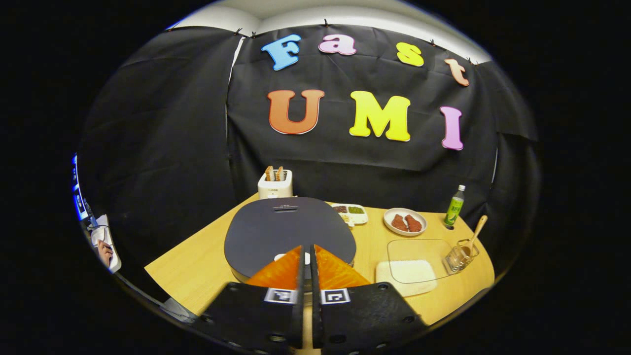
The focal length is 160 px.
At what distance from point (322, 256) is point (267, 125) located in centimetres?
88.4

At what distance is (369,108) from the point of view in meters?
0.757

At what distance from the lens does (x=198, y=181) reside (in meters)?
0.723

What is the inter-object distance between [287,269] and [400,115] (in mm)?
960

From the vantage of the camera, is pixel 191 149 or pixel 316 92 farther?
pixel 316 92

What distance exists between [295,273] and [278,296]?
36 mm

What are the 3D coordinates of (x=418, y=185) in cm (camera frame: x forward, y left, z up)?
(81.6, -64.3, -3.2)

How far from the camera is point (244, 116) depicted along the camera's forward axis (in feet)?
2.636

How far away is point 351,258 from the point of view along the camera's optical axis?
18.6 cm

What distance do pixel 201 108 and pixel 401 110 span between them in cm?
113.1

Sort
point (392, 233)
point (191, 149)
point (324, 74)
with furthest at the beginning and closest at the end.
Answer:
point (324, 74)
point (191, 149)
point (392, 233)

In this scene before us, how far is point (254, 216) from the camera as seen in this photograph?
26.7 centimetres

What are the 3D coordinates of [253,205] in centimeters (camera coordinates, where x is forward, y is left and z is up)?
(30.8, 12.7, -5.9)

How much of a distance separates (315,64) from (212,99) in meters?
0.644

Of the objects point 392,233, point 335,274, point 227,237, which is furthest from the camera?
point 392,233

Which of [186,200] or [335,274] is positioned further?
[186,200]

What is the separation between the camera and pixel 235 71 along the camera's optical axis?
681 mm

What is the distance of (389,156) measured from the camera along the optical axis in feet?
2.684

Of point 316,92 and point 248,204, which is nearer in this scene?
point 248,204

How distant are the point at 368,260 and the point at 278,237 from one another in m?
0.329

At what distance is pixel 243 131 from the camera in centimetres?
82.7

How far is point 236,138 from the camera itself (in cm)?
86.0

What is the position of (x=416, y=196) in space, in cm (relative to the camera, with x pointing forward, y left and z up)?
(83.8, -64.7, -11.4)
